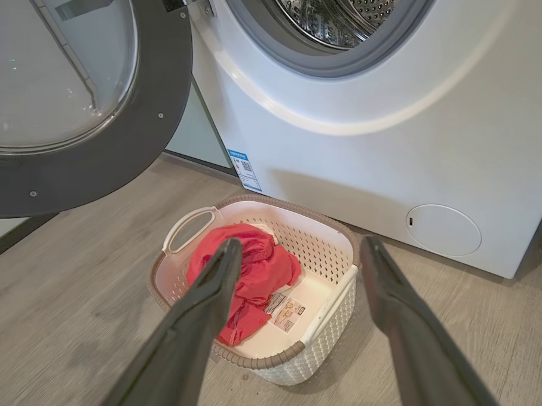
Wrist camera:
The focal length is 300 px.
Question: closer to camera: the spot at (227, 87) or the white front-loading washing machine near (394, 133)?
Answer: the white front-loading washing machine near (394, 133)

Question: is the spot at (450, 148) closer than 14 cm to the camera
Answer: no

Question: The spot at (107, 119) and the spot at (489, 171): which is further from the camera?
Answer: the spot at (107, 119)

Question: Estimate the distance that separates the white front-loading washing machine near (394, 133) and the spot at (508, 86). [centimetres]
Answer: 13.6 cm

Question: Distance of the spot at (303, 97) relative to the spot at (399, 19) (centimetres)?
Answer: 18.5 cm

